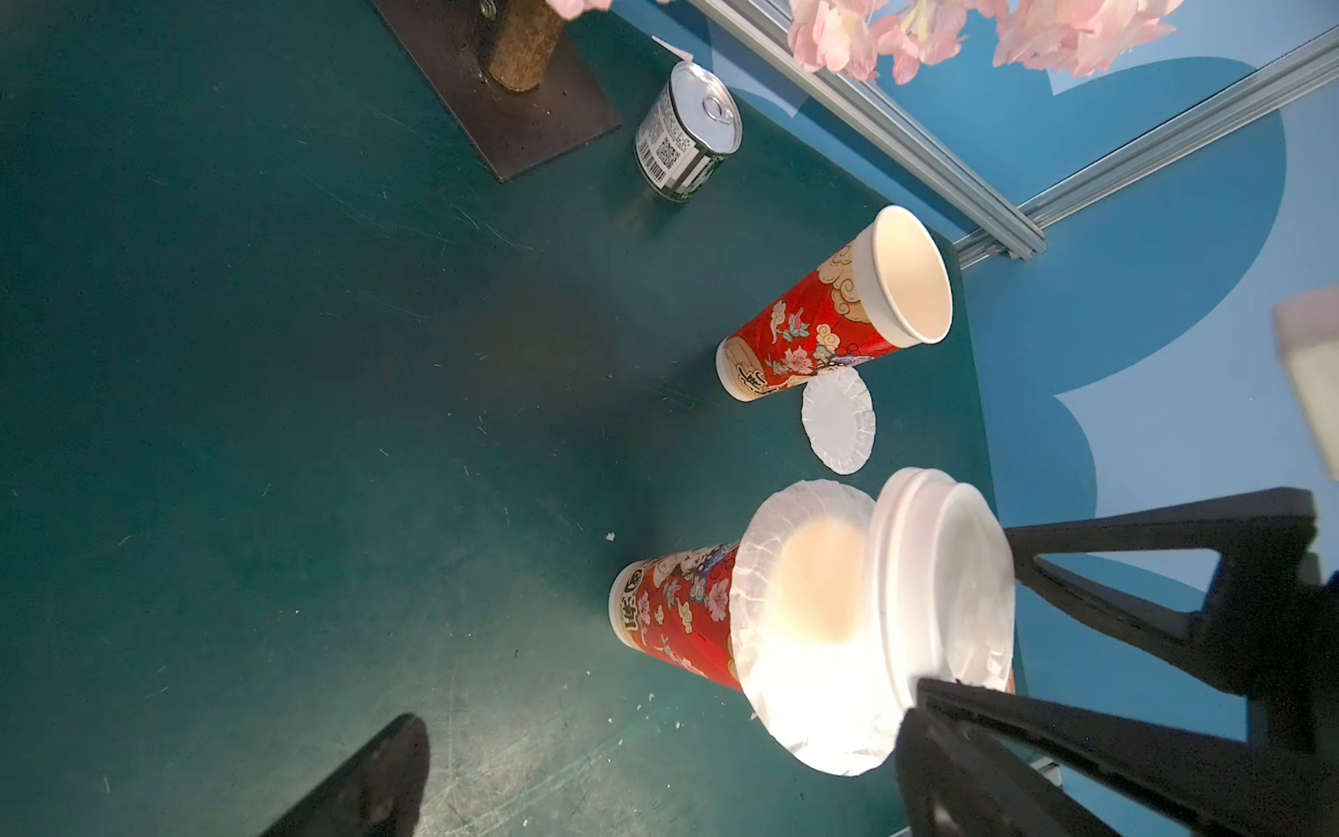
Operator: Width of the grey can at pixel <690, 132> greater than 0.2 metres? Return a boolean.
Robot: False
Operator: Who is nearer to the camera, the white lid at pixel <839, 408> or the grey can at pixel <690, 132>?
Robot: grey can
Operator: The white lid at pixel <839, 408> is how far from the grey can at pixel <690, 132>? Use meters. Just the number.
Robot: 0.291
